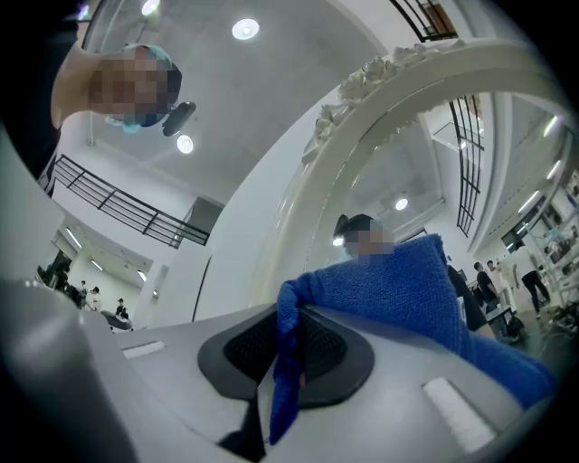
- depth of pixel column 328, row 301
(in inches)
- 3.9in
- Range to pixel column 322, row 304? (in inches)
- 3.9in
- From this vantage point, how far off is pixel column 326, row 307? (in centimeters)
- 9.7cm
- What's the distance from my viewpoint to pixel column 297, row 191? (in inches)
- 5.9in
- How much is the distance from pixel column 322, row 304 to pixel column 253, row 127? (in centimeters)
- 390.8cm
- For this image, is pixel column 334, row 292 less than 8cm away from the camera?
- no
